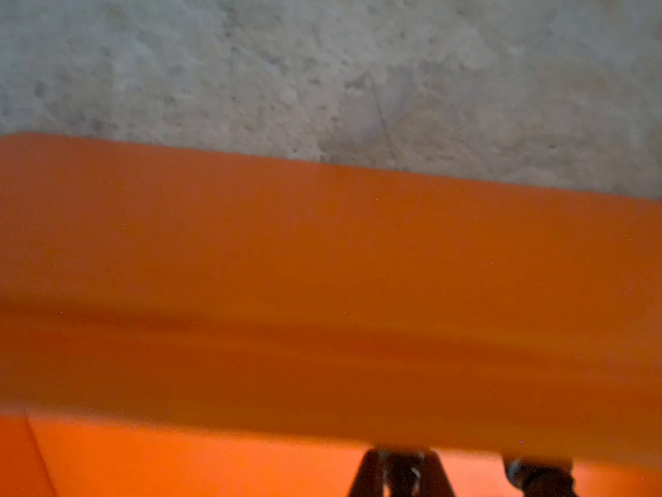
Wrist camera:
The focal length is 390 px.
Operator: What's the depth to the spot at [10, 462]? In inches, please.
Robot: It's about 4.7 inches away.
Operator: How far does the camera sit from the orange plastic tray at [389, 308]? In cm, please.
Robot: Close to 3.7 centimetres.
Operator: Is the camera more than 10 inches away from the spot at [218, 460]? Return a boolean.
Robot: False
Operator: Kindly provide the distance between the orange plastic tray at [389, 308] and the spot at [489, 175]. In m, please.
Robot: About 0.052 metres.
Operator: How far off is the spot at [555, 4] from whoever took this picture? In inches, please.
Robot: 2.5 inches.
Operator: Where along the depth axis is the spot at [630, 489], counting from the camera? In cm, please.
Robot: About 10.0 centimetres from the camera.
